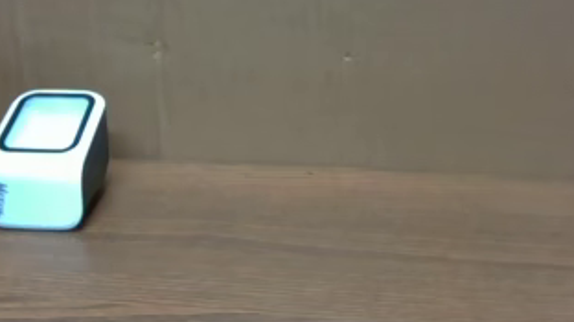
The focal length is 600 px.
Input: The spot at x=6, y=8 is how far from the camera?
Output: 23.8 in.
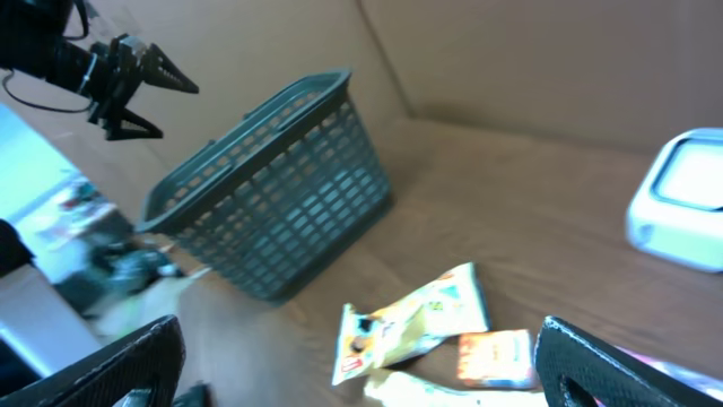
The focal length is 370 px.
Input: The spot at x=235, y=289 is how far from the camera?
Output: 32.2 in.
